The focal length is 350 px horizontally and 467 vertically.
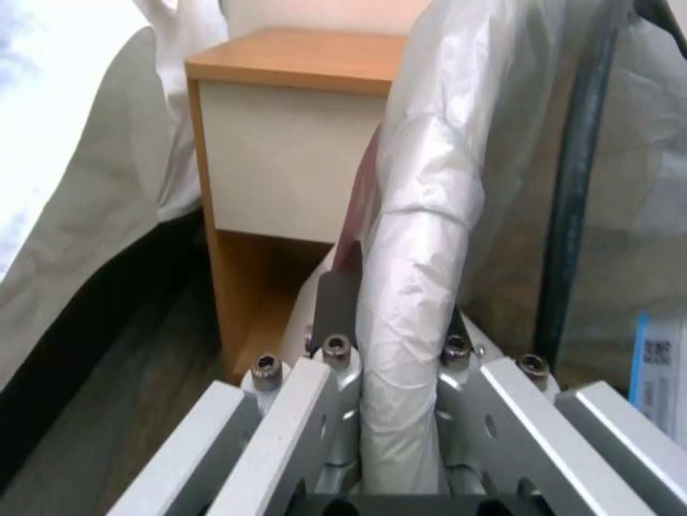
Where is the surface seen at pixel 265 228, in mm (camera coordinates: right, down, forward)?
(-103, -29, 461)

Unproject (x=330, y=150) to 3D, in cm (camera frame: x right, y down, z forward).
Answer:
(-1.6, -9.3, 40.6)

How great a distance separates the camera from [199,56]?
0.408 metres

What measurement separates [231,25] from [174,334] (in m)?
0.477

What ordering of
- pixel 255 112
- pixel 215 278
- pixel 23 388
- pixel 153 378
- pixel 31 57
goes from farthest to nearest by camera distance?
1. pixel 153 378
2. pixel 215 278
3. pixel 255 112
4. pixel 23 388
5. pixel 31 57

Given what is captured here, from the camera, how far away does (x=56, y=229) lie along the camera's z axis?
250 mm

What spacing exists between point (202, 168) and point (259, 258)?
0.733 ft

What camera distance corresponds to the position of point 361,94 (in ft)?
1.193

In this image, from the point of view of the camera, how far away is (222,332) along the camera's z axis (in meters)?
0.541

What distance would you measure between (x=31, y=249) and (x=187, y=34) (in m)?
0.384

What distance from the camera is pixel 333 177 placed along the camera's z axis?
0.419m

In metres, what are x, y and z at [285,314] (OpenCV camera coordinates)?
(-0.113, 0.082, 0.685)

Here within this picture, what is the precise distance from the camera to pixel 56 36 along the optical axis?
5.90 inches

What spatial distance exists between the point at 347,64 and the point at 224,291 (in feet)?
0.961

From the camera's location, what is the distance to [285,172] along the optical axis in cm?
42.5

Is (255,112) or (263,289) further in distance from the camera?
(263,289)

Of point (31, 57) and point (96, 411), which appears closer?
point (31, 57)

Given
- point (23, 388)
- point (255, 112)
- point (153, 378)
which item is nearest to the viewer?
point (23, 388)

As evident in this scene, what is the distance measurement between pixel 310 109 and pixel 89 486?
1.657 feet

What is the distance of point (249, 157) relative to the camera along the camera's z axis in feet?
1.388

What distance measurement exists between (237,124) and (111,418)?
429 millimetres

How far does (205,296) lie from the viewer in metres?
0.785
